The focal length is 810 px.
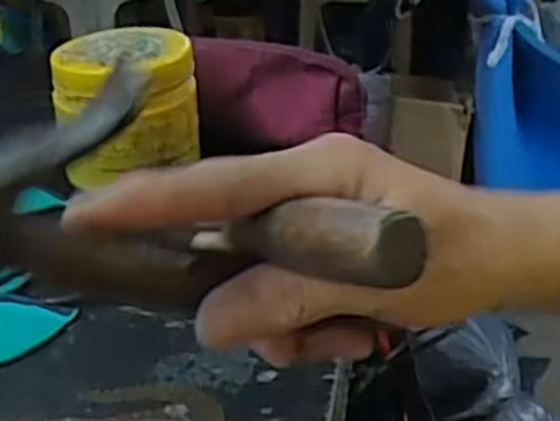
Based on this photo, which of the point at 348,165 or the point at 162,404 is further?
the point at 162,404

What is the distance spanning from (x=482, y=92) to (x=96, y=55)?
1.301 meters

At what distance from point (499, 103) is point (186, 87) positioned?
130.1 centimetres

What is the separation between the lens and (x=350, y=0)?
2.005 metres

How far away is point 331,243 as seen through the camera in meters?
0.227

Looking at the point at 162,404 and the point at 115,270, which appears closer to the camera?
the point at 115,270

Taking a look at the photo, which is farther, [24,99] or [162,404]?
[24,99]

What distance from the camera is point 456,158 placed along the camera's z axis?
5.524 feet

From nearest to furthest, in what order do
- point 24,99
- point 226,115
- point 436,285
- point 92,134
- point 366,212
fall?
point 92,134 → point 366,212 → point 436,285 → point 226,115 → point 24,99

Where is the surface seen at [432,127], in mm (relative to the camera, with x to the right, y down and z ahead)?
(315, -172, 1673)

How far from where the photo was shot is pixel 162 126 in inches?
20.66

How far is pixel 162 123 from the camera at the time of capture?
52.4 centimetres

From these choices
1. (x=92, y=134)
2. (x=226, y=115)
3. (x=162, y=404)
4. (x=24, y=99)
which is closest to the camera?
(x=92, y=134)

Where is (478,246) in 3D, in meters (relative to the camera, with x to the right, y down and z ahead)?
(0.063, 0.011, 0.259)

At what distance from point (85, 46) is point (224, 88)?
107mm

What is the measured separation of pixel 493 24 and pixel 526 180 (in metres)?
0.348

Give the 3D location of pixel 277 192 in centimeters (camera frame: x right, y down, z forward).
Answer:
(-0.1, -0.6, 25.0)

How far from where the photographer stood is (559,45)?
176.2 cm

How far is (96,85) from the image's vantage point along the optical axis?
50.7 cm

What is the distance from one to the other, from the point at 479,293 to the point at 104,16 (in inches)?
69.25

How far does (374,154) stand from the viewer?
270 mm

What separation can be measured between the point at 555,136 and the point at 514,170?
0.375 ft

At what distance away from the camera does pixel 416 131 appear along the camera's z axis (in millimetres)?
1667
